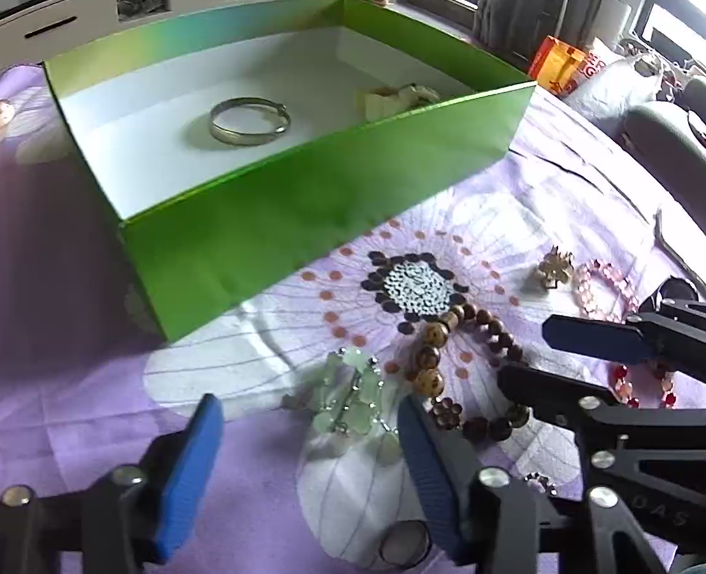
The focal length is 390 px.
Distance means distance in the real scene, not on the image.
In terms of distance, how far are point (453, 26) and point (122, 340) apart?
2.795 metres

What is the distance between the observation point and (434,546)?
0.405ft

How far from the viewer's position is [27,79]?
28.6 cm

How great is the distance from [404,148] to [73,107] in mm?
231

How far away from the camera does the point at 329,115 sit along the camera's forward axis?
27.6cm

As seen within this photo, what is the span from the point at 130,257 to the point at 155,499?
0.072 m

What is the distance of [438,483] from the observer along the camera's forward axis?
3.15 inches

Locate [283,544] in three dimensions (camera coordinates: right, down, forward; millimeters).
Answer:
(-22, 91, 115)

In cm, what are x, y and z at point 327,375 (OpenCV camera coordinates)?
(-1.0, 3.5, 15.3)

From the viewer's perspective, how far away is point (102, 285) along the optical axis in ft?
0.528

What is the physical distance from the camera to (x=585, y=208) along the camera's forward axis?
278 millimetres

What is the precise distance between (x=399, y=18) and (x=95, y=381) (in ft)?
1.123

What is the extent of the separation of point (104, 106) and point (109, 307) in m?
0.176

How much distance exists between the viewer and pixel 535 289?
211mm

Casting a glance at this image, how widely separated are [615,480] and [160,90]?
13.70 inches

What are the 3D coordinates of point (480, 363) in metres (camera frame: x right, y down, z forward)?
(0.061, 0.036, 0.176)

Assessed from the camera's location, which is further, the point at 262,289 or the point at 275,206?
the point at 262,289

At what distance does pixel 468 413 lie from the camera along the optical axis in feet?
0.525

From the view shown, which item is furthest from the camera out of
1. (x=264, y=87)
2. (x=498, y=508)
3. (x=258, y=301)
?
(x=264, y=87)

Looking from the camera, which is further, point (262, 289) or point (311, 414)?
point (262, 289)

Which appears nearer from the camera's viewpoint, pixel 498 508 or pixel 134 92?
pixel 498 508

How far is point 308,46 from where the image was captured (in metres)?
0.319

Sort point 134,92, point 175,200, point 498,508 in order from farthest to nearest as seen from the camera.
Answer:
point 134,92 → point 175,200 → point 498,508
